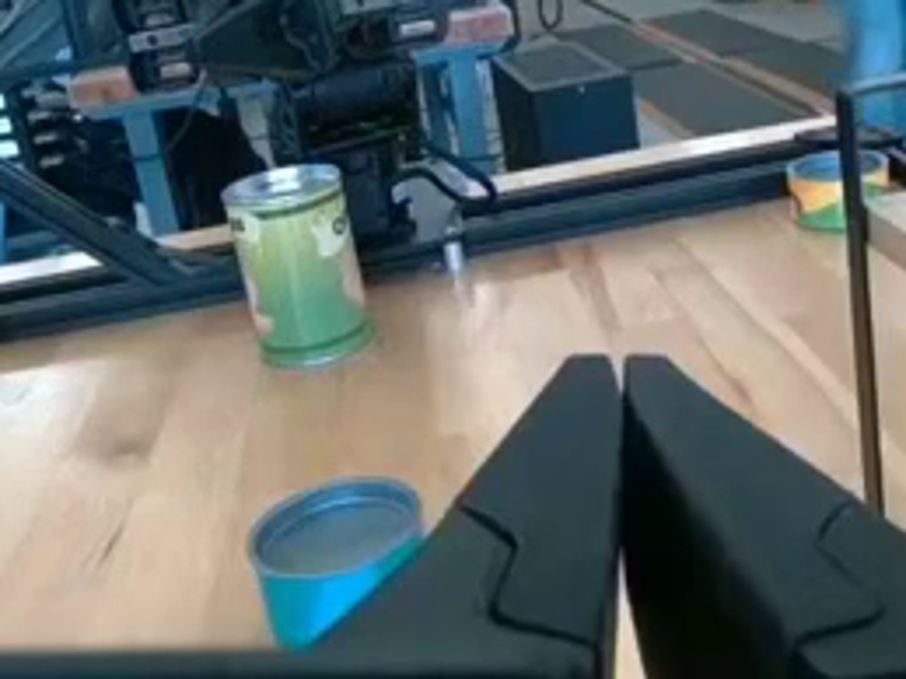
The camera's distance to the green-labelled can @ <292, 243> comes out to 619 mm.
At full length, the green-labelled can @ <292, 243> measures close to 113 mm.
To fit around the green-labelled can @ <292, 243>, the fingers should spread 62 mm.
